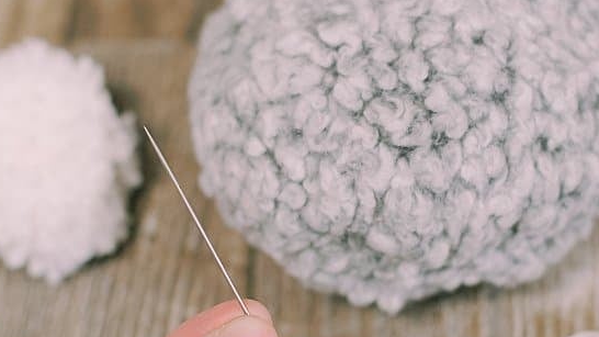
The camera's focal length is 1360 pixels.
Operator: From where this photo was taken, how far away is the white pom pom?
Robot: The white pom pom has a depth from the camera of 42.9 cm.
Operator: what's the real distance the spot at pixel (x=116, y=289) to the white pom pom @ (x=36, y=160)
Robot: Taking depth into account, the spot at pixel (x=116, y=289) and the white pom pom @ (x=36, y=160) are 5.3 cm apart.
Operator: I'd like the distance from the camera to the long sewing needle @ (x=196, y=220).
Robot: The long sewing needle @ (x=196, y=220) appears at a camera distance of 38.7 cm.
